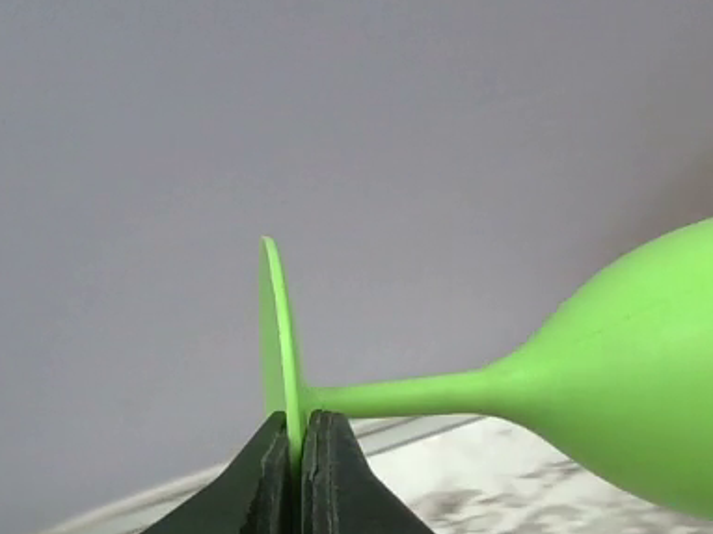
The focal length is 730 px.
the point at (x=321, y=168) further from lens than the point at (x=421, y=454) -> nope
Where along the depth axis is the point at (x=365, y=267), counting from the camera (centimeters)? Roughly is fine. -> approx. 59 centimeters
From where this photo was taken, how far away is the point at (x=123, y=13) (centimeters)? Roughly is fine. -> approx. 41 centimeters
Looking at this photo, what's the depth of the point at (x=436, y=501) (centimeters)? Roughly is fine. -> approx. 65 centimeters
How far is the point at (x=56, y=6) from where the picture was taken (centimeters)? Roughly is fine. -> approx. 40 centimeters
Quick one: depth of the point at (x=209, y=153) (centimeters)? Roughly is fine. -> approx. 49 centimeters
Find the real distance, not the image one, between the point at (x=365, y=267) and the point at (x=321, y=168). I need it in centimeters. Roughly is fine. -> approx. 11 centimeters
